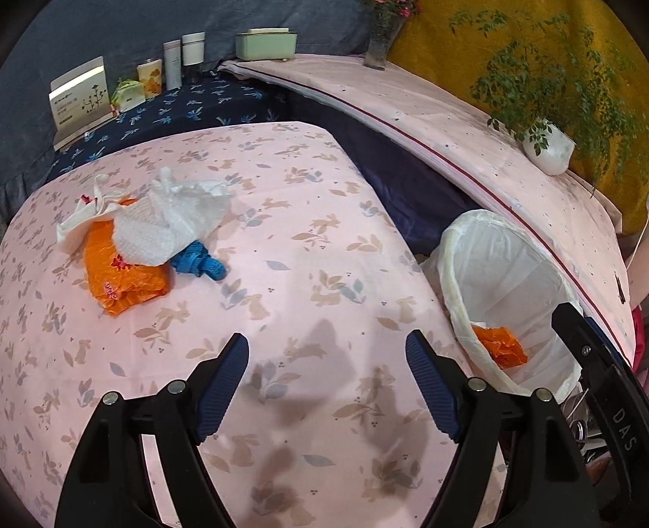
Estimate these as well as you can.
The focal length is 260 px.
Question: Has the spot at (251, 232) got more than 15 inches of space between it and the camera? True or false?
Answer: False.

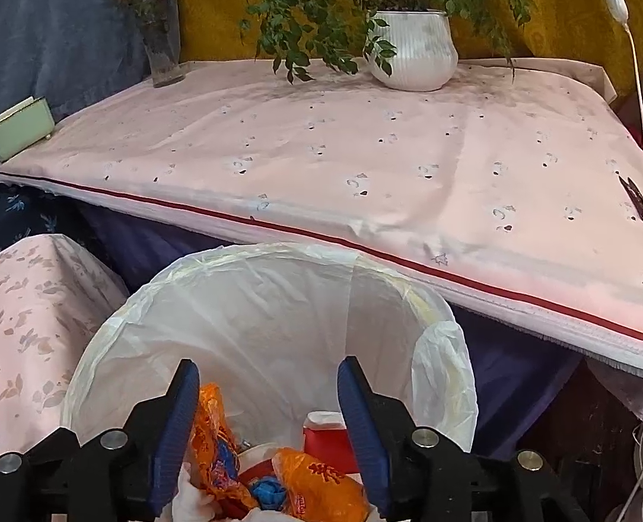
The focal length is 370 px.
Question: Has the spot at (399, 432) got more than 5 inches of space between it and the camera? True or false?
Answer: False.

